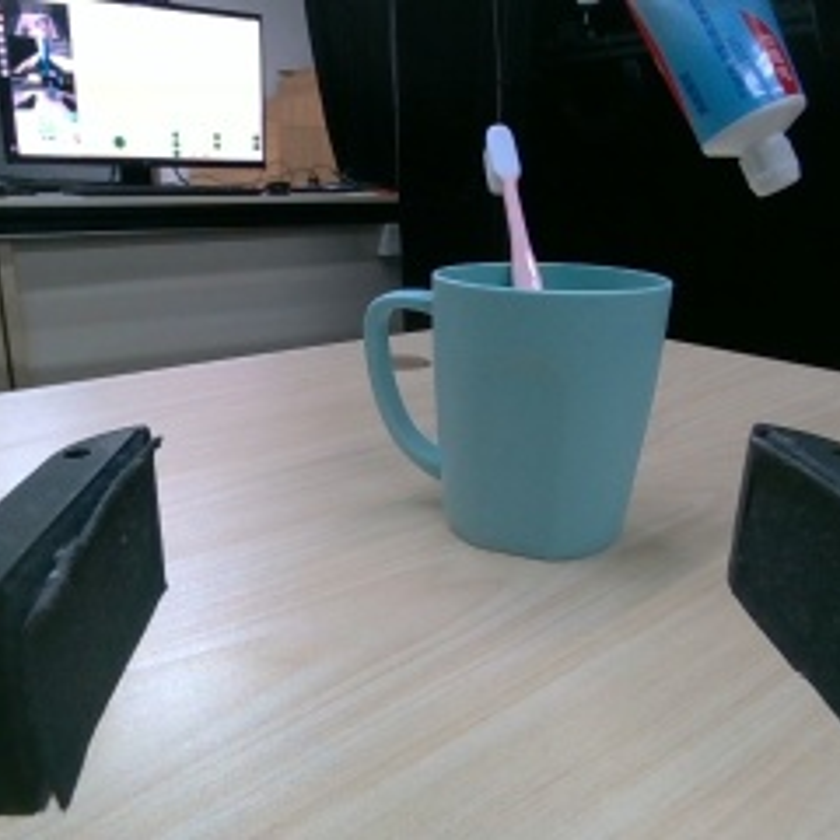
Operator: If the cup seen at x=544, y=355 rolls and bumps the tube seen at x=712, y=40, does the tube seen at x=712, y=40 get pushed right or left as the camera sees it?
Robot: Right
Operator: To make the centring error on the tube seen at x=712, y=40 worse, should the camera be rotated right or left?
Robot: Left
